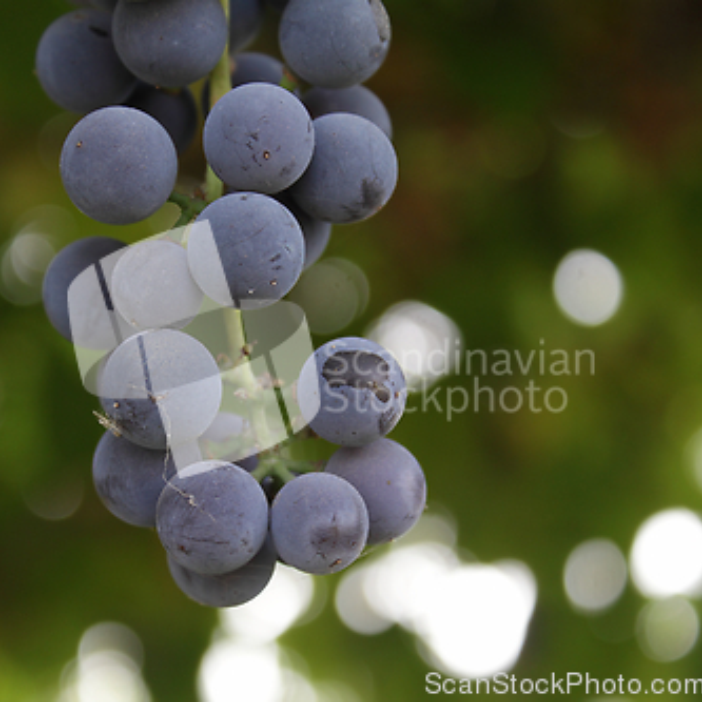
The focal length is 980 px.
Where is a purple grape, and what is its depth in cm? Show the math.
Pixel: (384, 485)
Edges: (361, 447), (410, 528)
Span in pixels = sqrt((410 - 361)^2 + (528 - 447)^2) = 95 px
Real span ≈ 1.4 cm
Distance from the camera = focal length * real span / span in pixels = 980 * 1.4 / 95 = 14.4 cm
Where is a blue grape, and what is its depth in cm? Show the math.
Pixel: (161, 388)
Edges: (102, 374), (220, 403)
Span in pixels = sqrt((220 - 102)^2 + (403 - 374)^2) = 122 px
Real span ≈ 1.6 cm
Distance from the camera = focal length * real span / span in pixels = 980 * 1.6 / 122 = 12.9 cm
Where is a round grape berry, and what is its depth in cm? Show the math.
Pixel: (119, 165)
Edges: (91, 112), (146, 216)
Span in pixels = sqrt((146 - 91)^2 + (216 - 112)^2) = 118 px
Real span ≈ 1.6 cm
Distance from the camera = focal length * real span / span in pixels = 980 * 1.6 / 118 = 13.3 cm
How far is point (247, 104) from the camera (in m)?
0.132
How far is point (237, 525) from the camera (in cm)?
13.2
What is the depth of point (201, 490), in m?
0.132
